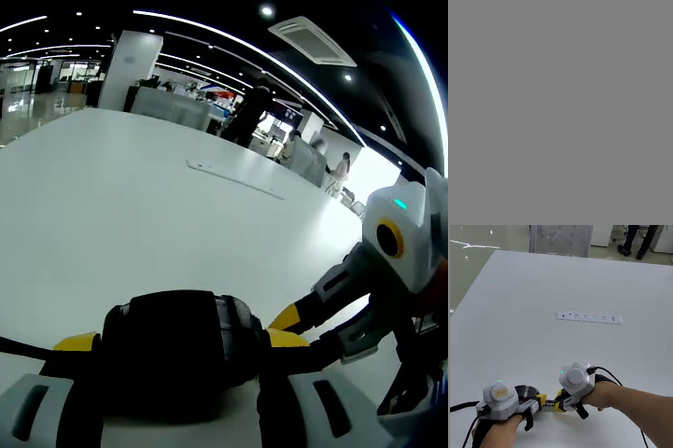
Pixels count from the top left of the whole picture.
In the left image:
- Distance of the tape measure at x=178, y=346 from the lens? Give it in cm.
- About 6.2 cm.
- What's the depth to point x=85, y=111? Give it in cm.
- About 57.1 cm.
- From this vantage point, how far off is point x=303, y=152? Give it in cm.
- About 142.0 cm.
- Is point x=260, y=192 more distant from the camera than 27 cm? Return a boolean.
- True
